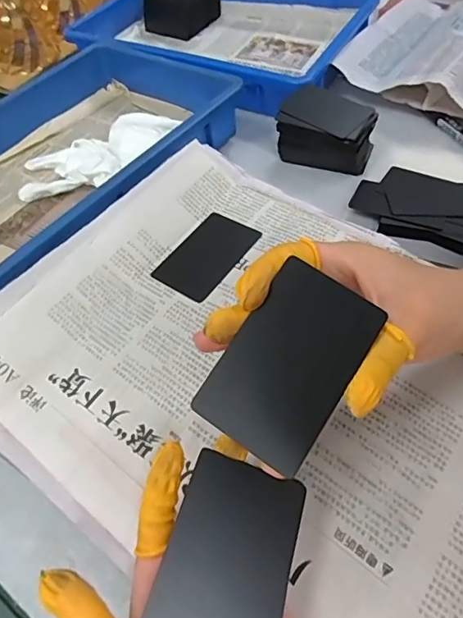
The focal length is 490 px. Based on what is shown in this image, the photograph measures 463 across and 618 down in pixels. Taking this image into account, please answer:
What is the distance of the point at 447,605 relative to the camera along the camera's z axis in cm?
26.7

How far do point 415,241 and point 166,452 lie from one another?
29.6 cm

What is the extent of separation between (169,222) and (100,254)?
65 millimetres

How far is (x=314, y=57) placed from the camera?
630 mm

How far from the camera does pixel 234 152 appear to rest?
1.742 ft

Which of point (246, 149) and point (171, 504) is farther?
point (246, 149)

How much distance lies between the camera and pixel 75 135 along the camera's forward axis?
573 mm

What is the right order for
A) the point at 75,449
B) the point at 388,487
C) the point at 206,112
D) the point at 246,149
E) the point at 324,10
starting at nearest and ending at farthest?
the point at 388,487 < the point at 75,449 < the point at 206,112 < the point at 246,149 < the point at 324,10

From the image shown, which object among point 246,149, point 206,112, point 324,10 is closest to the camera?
point 206,112

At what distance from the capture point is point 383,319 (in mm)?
233

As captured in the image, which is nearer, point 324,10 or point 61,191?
point 61,191

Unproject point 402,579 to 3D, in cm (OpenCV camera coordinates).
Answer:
(8.7, 13.6, 27.1)

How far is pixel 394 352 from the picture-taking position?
0.747ft

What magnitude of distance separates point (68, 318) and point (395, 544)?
0.256 meters

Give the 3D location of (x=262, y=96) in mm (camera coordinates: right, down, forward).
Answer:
(36, -248, 551)

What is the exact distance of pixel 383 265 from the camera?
25.5 centimetres

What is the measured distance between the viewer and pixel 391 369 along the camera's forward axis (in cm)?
22.6

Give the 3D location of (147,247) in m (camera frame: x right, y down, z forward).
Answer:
(-0.070, -0.052, 0.404)

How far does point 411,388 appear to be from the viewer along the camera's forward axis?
1.064 ft

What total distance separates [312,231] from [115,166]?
226 millimetres

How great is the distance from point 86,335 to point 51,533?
5.09 inches

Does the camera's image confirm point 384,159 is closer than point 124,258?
No

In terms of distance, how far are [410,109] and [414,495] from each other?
0.421 m
